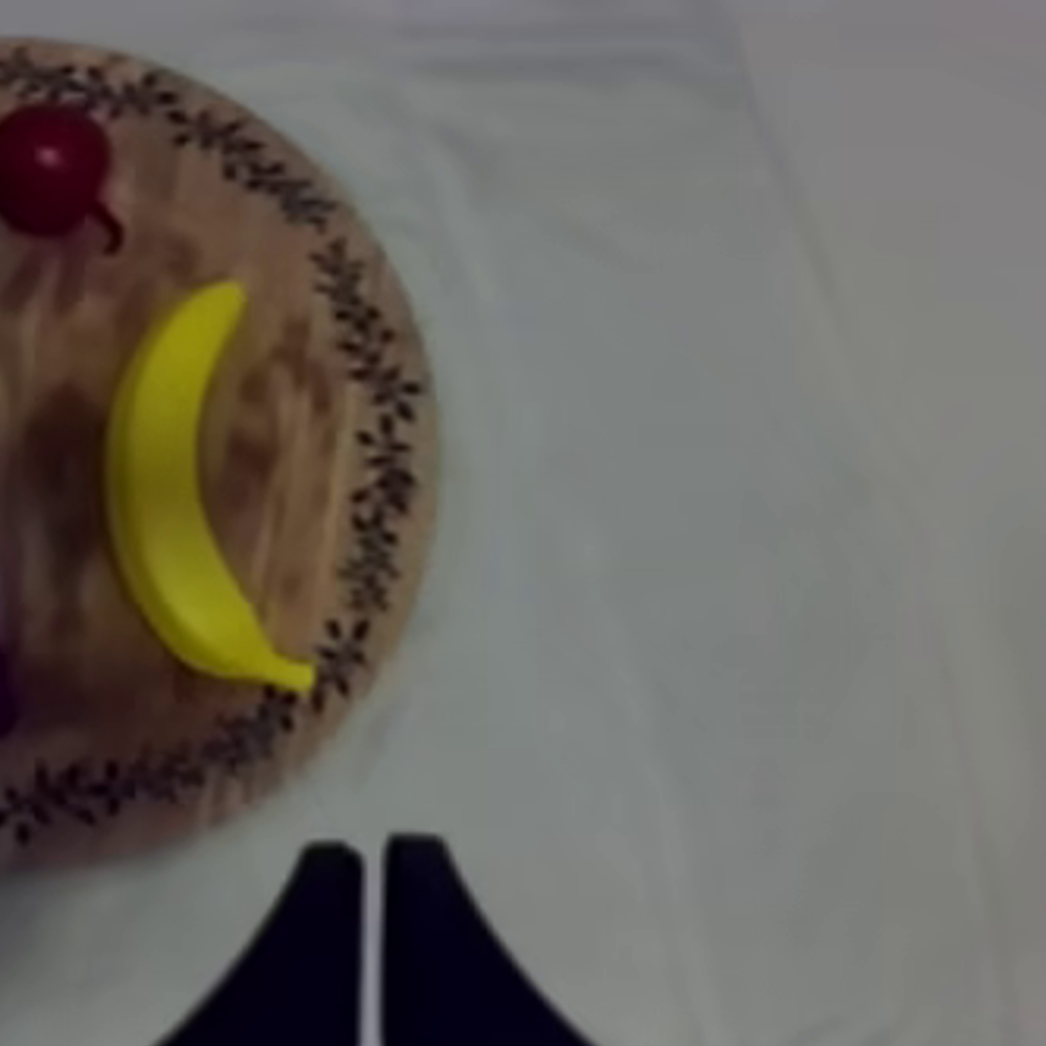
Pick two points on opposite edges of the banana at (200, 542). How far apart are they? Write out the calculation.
Physical size ≈ 12.1 cm
Endpoints: (160, 322), (226, 677)
Size in the image = sqrt((226 - 160)^2 + (677 - 322)^2) = 361 px
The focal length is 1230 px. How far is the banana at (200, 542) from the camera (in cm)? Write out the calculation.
Distance = focal length * physical size / size in the image = 1230 * 12.1 / 361 = 41.2 cm
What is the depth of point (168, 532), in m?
0.39
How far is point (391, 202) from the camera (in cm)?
47.5
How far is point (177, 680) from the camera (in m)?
0.41
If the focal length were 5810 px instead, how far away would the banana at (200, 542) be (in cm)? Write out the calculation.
Distance = focal length * physical size / size in the image = 5810 * 12.1 / 361 = 194.7 cm
